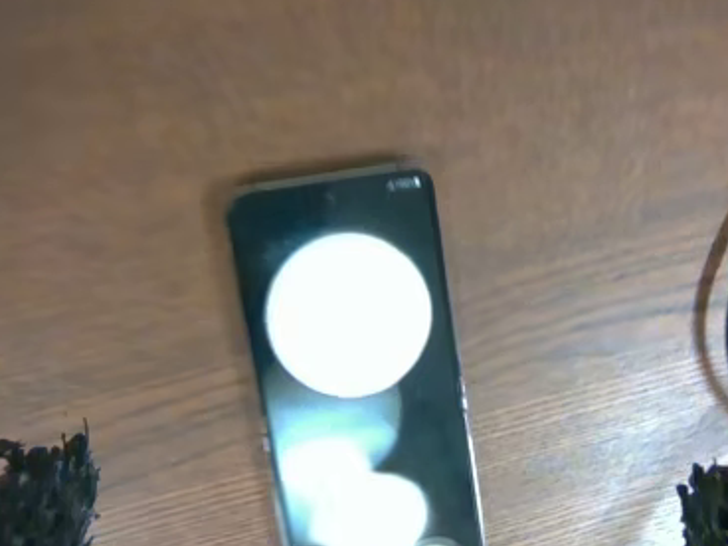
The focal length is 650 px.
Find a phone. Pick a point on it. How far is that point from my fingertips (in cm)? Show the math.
Where the fingertips would meet: at (397, 496), depth ≈ 9.5 cm
Phone: at (333, 230), depth ≈ 21.9 cm
Ahead = object depth - fingertip depth = 21.9 - 9.5 = 12.4 cm
Right of the fingertips ≈ -2.3 cm
Down from the fingertips ≈ -4.7 cm
Total distance = sqrt(ahead^2 + right^2 + down^2) = sqrt(12.4^2 + (-2.3)^2 + (-4.7)^2) = 13.5 cm
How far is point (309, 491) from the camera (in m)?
0.226
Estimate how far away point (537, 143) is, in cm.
23.6
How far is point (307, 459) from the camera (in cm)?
22.5
